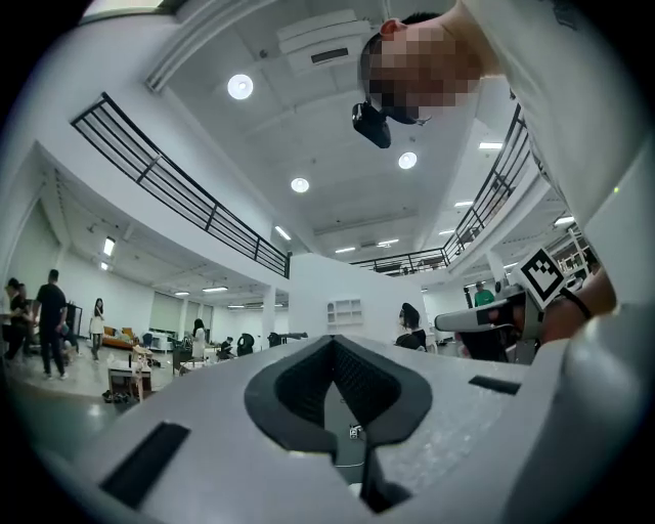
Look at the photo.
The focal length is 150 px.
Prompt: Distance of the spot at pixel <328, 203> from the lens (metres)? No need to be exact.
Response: 6.1

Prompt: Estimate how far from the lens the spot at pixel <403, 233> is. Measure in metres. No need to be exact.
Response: 8.1

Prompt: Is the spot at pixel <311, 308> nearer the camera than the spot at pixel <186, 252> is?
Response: Nope.

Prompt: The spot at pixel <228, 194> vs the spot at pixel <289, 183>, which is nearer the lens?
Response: spot at pixel <228, 194>

